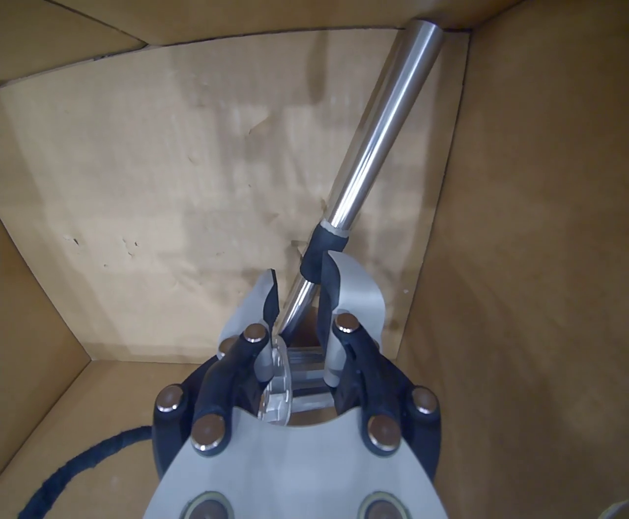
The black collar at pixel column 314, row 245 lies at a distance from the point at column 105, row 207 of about 15.1 cm.
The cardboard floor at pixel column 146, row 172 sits 15.6 cm from the camera.
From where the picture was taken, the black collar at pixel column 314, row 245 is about 15.5 cm away.
